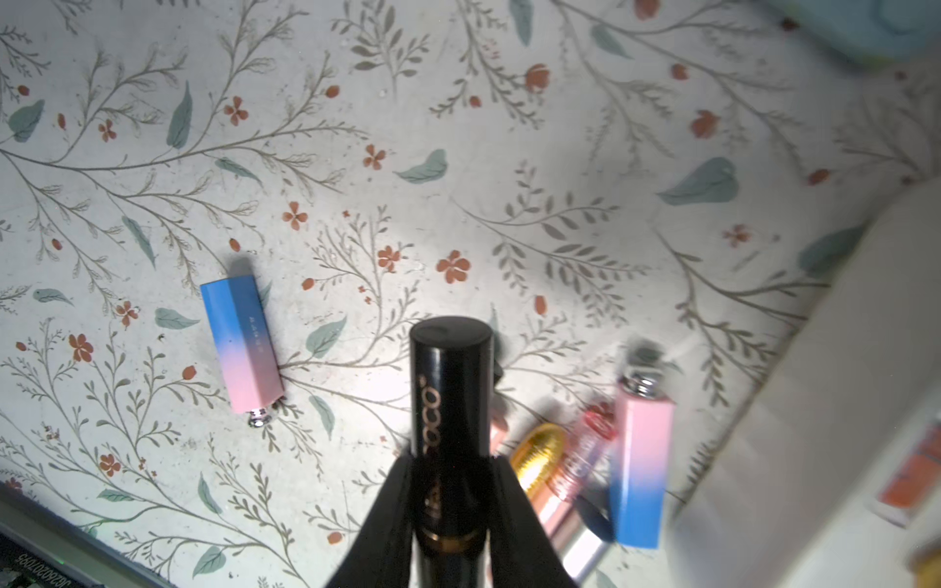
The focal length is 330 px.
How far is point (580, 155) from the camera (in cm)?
15.8
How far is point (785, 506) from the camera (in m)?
0.113
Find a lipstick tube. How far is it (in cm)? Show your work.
Location: (452, 341)
Edges: (412, 453), (489, 451)
Span in pixels = √((489 − 412)² + (453 − 451)²) = 77 px
Real span ≈ 1.9 cm
Distance = focal length × real span / span in pixels = 330 × 1.9 / 77 = 8.1 cm
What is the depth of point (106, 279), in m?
0.207
